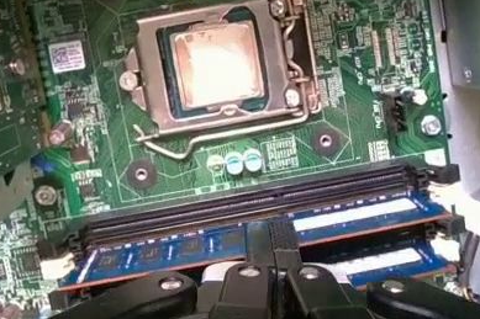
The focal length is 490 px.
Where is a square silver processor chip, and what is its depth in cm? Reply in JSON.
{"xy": [216, 54], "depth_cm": 18.7}
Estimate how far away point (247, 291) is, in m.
0.112
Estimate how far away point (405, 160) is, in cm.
19.7
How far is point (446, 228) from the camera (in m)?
0.184
